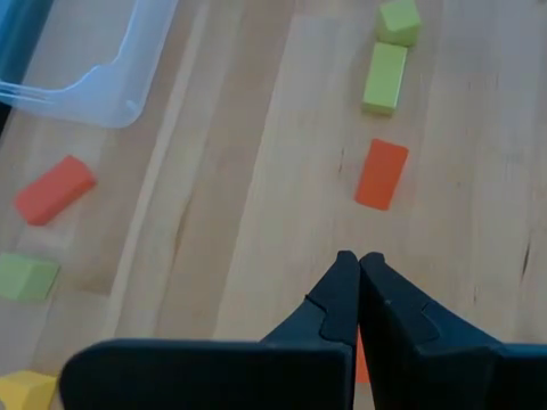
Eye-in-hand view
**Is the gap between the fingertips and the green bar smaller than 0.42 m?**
yes

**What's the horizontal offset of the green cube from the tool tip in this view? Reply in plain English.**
The side offset from the fingertips to the green cube works out to 0.057 m to the right.

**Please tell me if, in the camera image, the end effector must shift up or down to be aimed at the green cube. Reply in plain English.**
For pointing at the green cube, the required shift in the wrist image is up.

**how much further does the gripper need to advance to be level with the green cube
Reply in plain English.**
The axial distance from the jaws to the green cube is 0.270 m.

